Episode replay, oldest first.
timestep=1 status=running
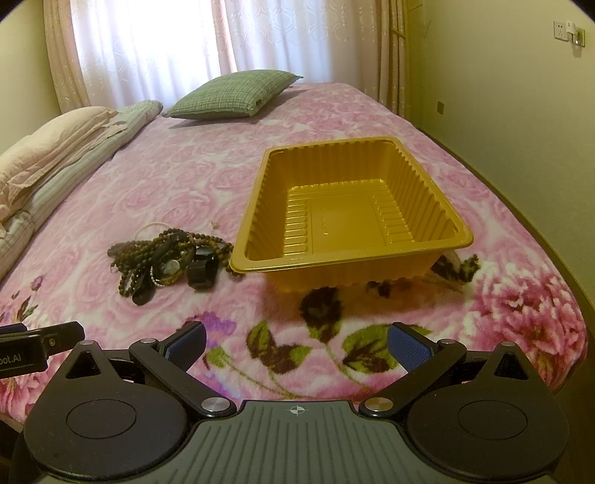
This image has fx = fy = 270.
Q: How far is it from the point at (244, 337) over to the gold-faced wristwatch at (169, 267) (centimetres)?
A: 14.0 cm
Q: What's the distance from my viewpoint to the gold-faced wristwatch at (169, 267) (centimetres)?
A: 31.0 cm
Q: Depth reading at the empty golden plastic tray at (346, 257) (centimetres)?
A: 21.7 cm
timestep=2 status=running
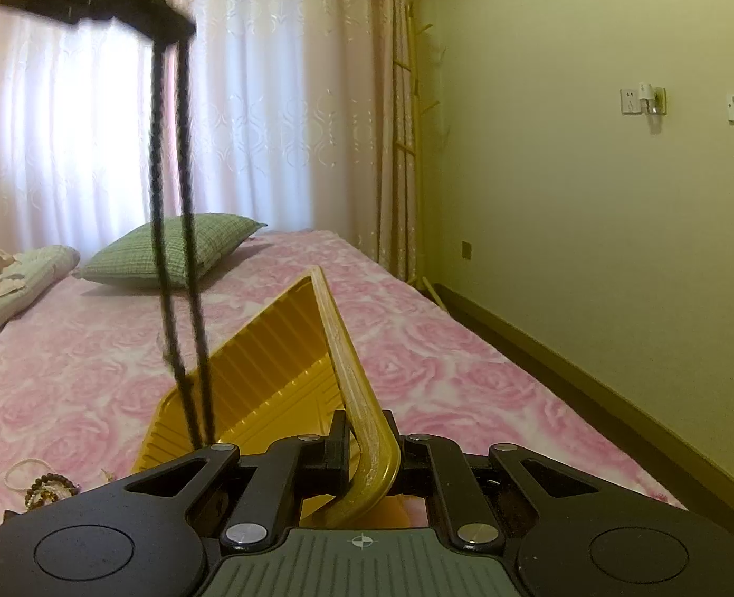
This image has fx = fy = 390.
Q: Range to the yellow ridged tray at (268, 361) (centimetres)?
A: 33.7 cm
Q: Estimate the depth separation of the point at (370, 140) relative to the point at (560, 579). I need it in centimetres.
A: 185.0 cm
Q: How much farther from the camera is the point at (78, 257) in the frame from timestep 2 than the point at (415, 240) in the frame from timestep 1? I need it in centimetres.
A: 92.1 cm
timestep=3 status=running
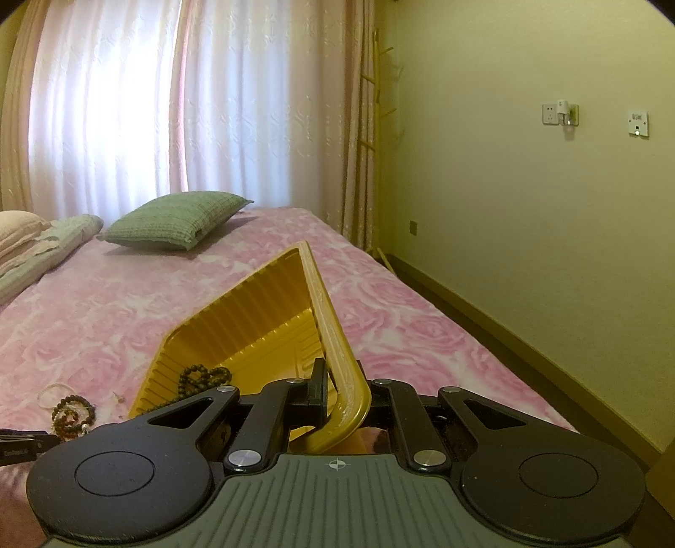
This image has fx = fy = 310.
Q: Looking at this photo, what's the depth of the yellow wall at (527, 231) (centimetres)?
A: 113.4 cm
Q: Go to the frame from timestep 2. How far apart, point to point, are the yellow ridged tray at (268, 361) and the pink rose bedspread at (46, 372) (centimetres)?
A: 44.7 cm
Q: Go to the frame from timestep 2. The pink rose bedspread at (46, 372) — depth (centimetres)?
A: 46.8 cm
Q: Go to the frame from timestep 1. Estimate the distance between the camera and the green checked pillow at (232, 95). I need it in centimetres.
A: 80.4 cm
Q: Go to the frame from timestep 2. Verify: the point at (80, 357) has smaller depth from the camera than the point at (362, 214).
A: Yes
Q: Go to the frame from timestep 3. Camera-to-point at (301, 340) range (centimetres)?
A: 28.1 cm
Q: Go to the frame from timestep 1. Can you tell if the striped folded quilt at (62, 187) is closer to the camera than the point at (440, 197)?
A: No
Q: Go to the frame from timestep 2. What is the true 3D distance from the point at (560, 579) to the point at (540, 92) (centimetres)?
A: 163.4 cm
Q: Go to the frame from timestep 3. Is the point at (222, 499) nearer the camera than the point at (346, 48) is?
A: Yes
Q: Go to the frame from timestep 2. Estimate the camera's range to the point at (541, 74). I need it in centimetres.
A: 124.3 cm
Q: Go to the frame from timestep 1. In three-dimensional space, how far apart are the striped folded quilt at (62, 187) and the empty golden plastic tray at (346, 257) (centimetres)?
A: 81.5 cm
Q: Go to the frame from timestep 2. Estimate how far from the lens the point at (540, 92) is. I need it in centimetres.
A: 128.1 cm
